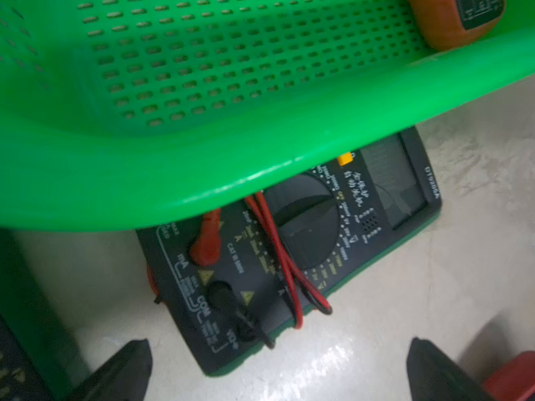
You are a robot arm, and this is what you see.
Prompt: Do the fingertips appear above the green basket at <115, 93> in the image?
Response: No.

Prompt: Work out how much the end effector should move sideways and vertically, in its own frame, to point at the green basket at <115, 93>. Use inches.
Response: To line the gripper up with the green basket at <115, 93> in its own frame, it should move 3.1 inches to the left and 2.8 inches up.

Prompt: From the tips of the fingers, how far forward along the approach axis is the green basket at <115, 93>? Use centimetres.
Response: Along where the gripper points, the separation between its tips and the green basket at <115, 93> is 7.5 centimetres.

